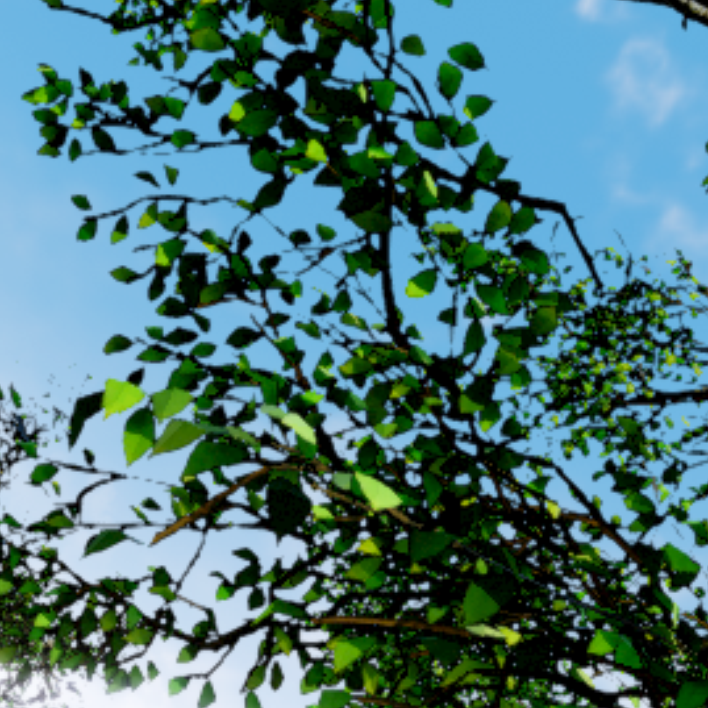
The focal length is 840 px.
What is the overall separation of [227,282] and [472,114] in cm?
88

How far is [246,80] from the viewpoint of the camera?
2.46 m

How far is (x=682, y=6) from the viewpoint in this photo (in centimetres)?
1083

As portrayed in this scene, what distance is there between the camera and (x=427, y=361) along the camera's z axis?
2.48 metres

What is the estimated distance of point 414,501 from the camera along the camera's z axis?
2.90 meters

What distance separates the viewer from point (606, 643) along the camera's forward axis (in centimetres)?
219

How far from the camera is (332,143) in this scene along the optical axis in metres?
2.79

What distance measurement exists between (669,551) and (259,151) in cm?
147

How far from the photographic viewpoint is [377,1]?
8.07 ft

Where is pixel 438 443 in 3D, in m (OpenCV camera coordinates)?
(0.25, 0.31, 3.03)

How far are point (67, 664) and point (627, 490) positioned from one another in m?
2.41

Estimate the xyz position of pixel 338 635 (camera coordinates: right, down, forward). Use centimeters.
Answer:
(-9, 109, 327)

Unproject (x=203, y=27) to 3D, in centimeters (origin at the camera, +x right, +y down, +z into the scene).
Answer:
(-43, -90, 233)

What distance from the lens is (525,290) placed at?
242cm

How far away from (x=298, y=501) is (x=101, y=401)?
57 cm

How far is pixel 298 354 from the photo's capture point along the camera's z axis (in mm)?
3502
